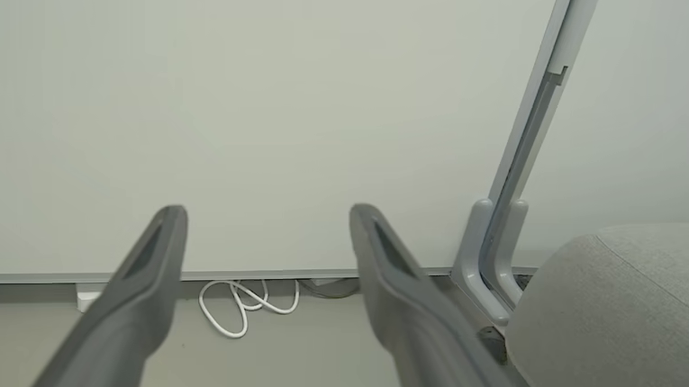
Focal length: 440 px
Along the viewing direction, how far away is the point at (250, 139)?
about 69.8 centimetres

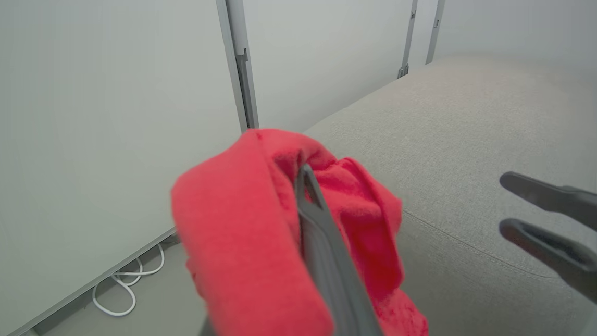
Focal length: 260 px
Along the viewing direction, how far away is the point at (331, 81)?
about 103.2 centimetres

